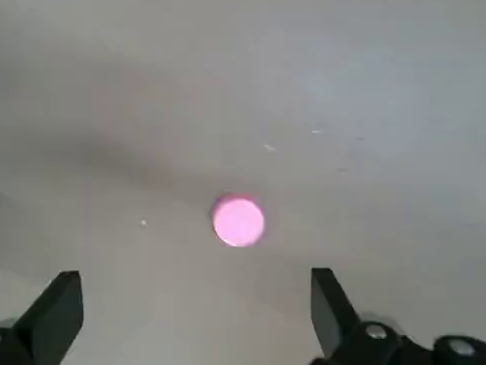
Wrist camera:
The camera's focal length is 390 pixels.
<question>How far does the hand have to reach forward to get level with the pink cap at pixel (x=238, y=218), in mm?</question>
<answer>Approximately 151 millimeters.</answer>
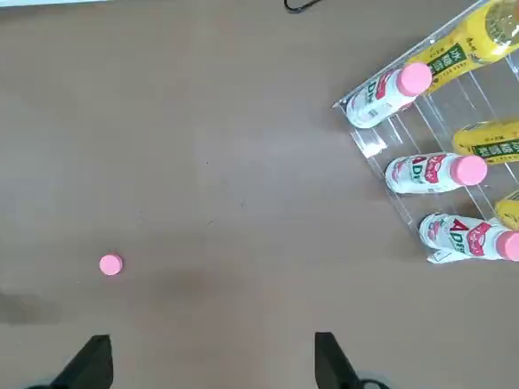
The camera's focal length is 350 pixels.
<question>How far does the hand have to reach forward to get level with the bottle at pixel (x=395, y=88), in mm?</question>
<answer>Approximately 318 millimeters.</answer>
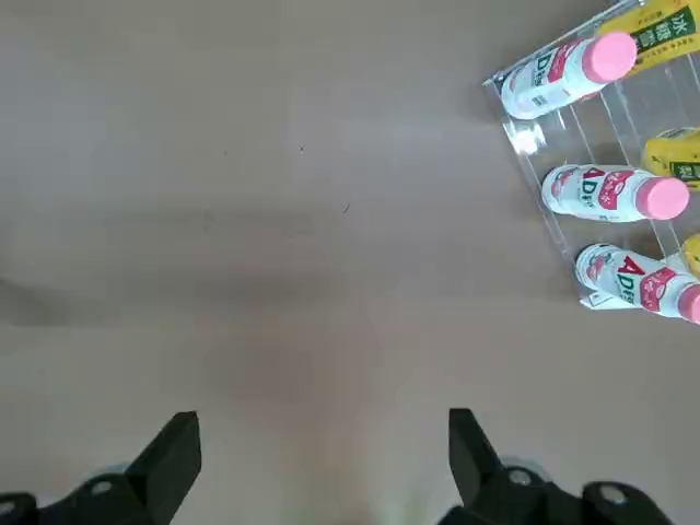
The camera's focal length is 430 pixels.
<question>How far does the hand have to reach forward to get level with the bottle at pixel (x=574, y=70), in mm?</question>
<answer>Approximately 256 millimeters.</answer>
